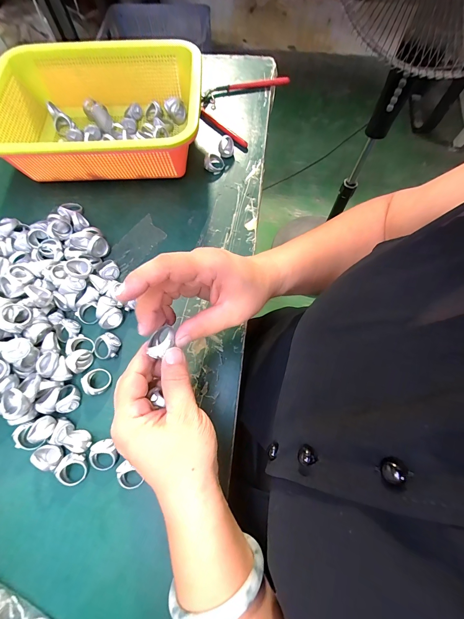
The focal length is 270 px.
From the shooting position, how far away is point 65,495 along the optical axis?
25.2 centimetres

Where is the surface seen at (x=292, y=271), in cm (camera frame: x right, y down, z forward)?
(5.7, -3.6, 25.8)

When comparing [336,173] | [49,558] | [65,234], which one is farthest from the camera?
[336,173]

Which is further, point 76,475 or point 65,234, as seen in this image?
point 65,234

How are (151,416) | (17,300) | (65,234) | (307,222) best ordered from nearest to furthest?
(151,416) → (17,300) → (65,234) → (307,222)

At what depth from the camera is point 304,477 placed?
15.7cm

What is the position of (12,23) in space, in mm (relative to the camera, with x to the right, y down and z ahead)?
(-1072, -1397, 1331)

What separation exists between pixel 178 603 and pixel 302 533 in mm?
103

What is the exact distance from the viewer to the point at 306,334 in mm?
217

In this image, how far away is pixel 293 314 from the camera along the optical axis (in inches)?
13.31

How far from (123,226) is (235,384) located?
24.7 cm

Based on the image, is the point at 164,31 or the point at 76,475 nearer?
the point at 76,475

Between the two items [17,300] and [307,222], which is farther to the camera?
[307,222]

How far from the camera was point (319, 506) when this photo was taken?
14.7cm

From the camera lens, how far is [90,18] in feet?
4.435

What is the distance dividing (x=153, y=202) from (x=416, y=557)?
0.399m

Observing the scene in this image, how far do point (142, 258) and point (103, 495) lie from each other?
0.251 m

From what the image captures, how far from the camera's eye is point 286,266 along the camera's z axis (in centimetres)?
26.1

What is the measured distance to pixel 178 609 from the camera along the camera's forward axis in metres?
0.175

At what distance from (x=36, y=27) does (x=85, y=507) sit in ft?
6.871

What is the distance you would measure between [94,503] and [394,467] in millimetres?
258

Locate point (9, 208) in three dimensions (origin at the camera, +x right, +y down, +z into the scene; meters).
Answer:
(-0.297, -0.134, 0.363)

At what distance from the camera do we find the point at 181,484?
179mm
